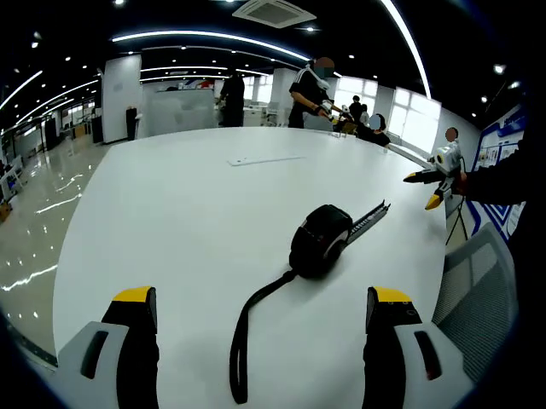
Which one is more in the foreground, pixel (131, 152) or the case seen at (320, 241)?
Should be the case seen at (320, 241).
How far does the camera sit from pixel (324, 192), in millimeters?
Looks like 441 mm.
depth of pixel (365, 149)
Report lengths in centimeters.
114.2 cm from the camera.
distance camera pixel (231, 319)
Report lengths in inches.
Estimated at 6.5 in.
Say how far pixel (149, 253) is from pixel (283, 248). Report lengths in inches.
Estimated: 7.9 in.
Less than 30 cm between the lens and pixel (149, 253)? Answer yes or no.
yes
